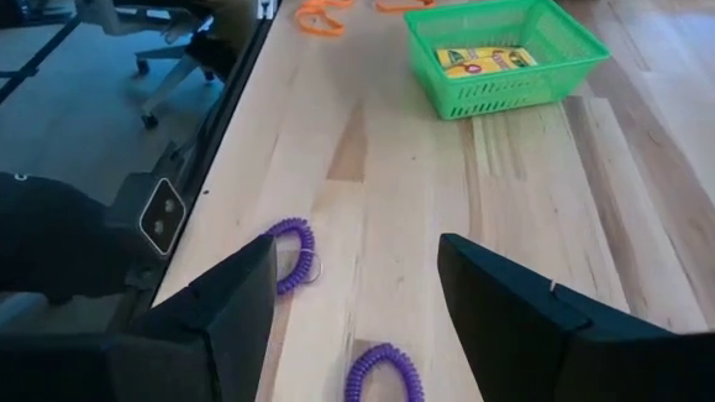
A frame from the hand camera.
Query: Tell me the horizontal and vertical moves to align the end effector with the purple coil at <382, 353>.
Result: 2.2 centimetres to the right; 12.8 centimetres down.
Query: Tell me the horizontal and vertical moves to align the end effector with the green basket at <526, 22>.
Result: 19.7 centimetres to the right; 6.1 centimetres up.
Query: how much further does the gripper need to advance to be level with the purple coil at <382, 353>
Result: About 9.3 centimetres.
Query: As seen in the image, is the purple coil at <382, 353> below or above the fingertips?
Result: Below.
